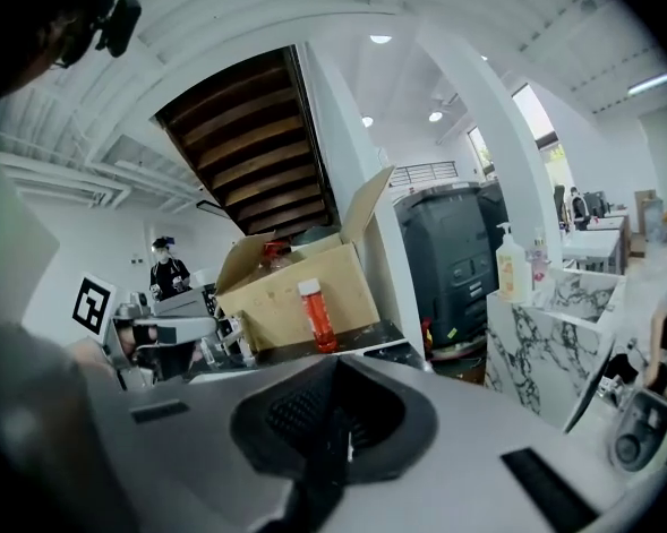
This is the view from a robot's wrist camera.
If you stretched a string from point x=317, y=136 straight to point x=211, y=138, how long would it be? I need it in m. 1.18 m
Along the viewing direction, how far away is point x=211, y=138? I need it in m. 1.21 m
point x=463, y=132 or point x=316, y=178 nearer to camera point x=316, y=178
